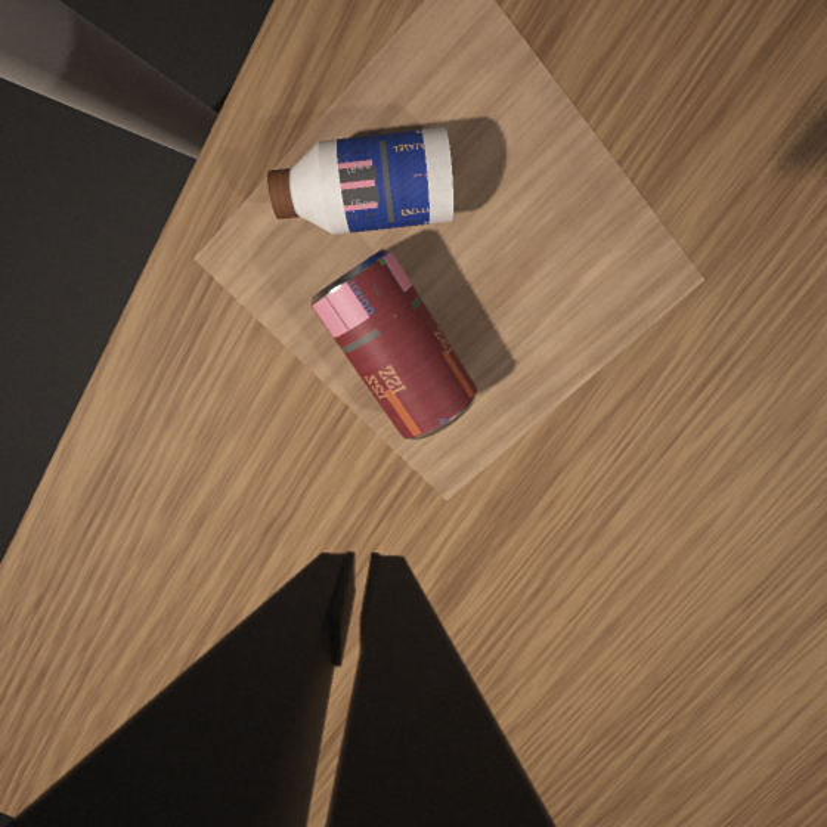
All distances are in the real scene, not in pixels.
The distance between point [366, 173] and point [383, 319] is 9 centimetres.
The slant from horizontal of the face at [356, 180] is 0 deg.
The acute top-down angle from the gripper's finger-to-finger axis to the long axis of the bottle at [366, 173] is 8 deg.
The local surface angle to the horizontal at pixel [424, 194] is 24 deg.
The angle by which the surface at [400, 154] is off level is 26 deg.
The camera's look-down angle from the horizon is 72 deg.
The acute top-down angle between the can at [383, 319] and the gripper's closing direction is 56 deg.
